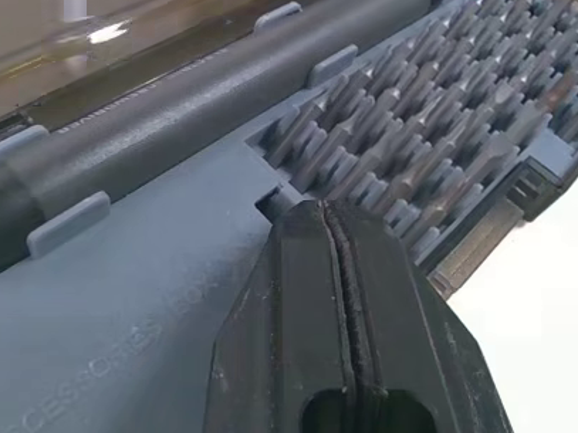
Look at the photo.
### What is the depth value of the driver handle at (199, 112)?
0.129 metres

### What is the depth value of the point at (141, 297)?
0.106 metres

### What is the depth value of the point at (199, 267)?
0.113 metres

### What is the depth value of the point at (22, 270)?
0.107 metres

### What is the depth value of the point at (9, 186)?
0.106 metres

